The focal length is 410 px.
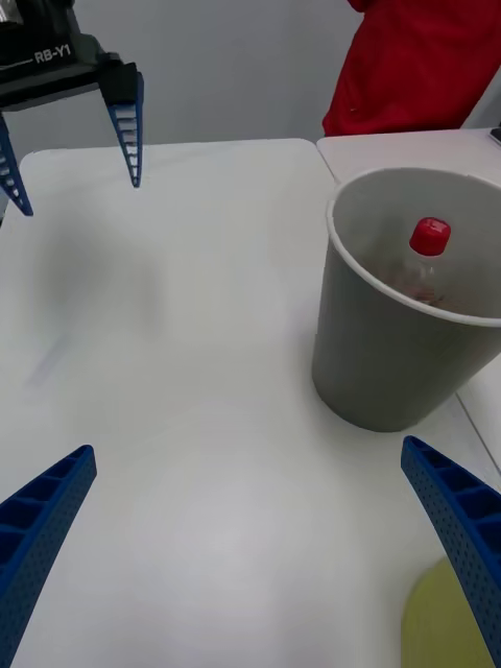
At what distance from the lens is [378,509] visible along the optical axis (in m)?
0.424

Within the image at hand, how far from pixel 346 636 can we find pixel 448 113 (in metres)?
1.069

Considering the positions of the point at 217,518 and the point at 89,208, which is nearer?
the point at 217,518

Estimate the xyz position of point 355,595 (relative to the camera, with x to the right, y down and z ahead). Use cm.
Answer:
(10.1, 23.9, 37.5)

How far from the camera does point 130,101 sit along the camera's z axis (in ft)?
1.169

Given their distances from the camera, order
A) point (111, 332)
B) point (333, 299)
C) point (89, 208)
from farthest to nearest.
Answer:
point (89, 208), point (111, 332), point (333, 299)

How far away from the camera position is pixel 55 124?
1.492 metres

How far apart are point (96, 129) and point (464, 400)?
1.568m

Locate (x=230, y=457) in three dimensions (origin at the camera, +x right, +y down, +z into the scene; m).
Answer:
(-0.018, 0.133, 0.452)

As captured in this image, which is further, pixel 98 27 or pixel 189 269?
pixel 98 27

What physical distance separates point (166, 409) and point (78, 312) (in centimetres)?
19.8

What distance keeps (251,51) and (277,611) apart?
155.6cm

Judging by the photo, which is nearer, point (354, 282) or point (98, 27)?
point (354, 282)

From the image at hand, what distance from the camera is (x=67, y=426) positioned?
459mm

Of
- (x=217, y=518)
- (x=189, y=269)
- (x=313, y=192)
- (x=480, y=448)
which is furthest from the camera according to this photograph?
(x=313, y=192)

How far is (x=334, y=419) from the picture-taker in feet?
1.593

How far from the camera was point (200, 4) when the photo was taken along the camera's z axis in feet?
4.049

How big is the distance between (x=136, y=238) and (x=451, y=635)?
63.5 cm

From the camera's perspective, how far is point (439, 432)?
482 mm

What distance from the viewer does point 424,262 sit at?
0.359 metres

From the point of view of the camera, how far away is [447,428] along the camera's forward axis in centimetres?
48.5

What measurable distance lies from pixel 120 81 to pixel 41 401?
345 mm

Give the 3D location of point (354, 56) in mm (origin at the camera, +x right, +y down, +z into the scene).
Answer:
(258, -670, 968)
